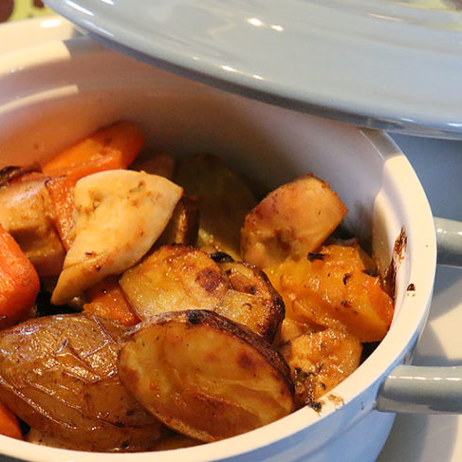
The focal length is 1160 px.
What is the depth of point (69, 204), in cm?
24.9
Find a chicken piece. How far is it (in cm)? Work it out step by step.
Pixel: (114, 226)
Opposite edges: (52, 303), (155, 175)
Size in the image = √((155 − 52)² + (303 − 175)²) = 164 px
True size ≈ 3.4 cm
Depth = focal length × true size / size in the image = 1160 × 3.4 / 164 = 24.0 cm
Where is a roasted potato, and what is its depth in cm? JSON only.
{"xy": [68, 383], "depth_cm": 21.6}
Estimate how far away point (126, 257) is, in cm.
23.8
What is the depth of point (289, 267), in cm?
24.6
